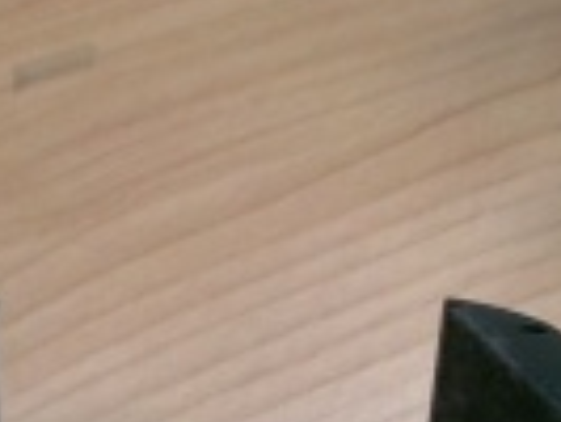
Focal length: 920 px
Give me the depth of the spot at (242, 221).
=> Depth: 7.4 in.
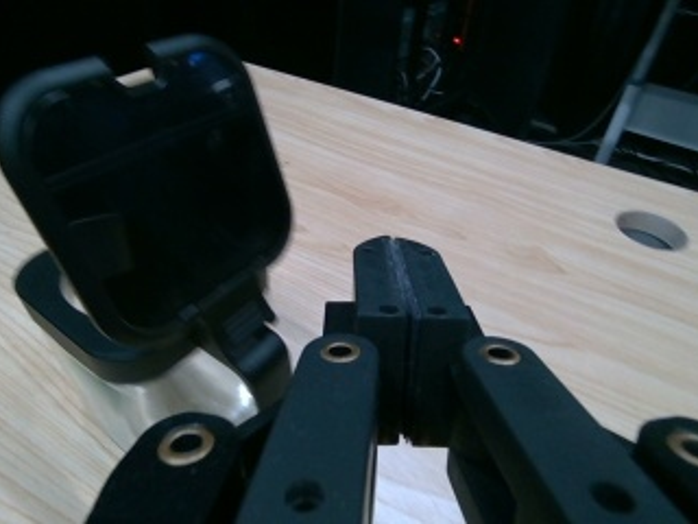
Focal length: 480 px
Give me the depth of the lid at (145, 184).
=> Depth: 4.8 in.
